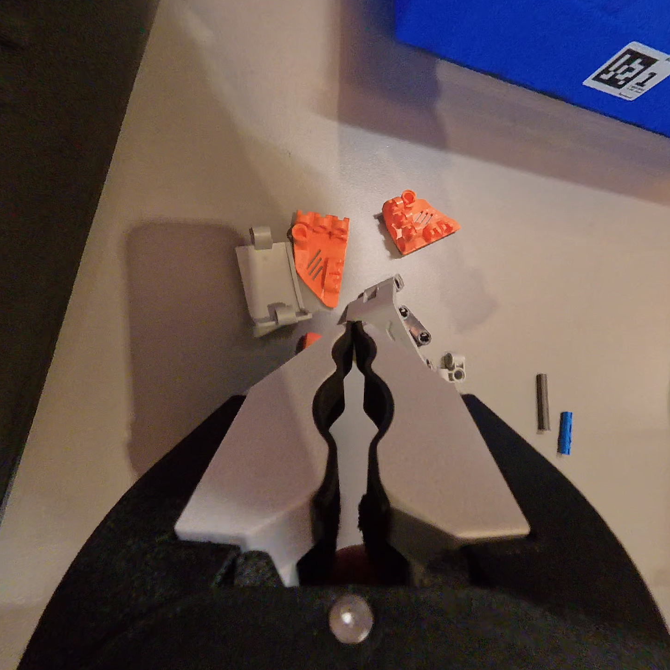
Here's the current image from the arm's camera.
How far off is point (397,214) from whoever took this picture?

18.1 cm.

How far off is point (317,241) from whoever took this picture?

17.7 cm.

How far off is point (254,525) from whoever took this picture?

6.3 cm.

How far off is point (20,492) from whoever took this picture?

13.4 cm.

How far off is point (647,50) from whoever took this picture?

19.8 cm.

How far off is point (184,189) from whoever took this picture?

16.7 cm.

